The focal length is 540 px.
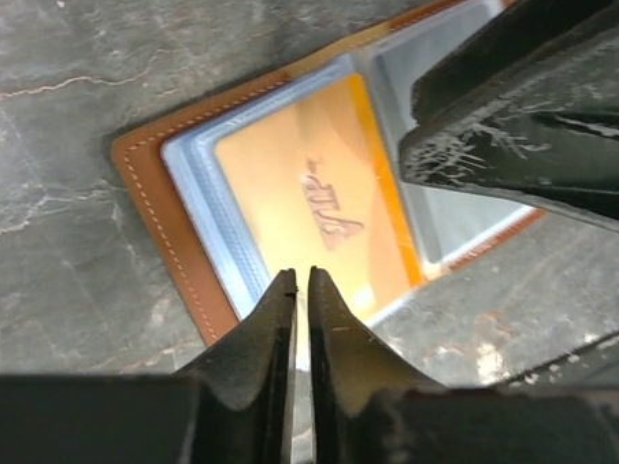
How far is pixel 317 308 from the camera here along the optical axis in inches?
4.47

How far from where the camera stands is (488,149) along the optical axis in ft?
0.423

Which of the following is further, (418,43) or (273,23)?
(418,43)

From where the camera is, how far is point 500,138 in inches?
4.96

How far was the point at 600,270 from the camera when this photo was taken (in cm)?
28.1

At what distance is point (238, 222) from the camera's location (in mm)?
171

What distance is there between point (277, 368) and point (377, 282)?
0.388 feet

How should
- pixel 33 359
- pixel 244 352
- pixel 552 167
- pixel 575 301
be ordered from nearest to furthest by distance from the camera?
1. pixel 244 352
2. pixel 552 167
3. pixel 33 359
4. pixel 575 301

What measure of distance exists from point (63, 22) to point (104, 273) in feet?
0.238

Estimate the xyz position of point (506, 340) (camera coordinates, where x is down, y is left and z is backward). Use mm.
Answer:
(52, -95, -261)

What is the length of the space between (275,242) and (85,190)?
0.061 metres

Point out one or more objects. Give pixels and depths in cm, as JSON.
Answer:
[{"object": "orange-gold credit card", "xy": [300, 179], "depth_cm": 17.5}]

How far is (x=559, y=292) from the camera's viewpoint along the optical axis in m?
0.270

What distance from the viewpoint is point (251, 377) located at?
79 millimetres

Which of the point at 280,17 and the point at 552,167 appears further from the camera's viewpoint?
the point at 280,17

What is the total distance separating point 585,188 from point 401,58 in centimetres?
8.3

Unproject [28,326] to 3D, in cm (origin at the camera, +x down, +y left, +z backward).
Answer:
(2.8, 8.3, -15.8)

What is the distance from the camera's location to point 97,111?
0.150 metres
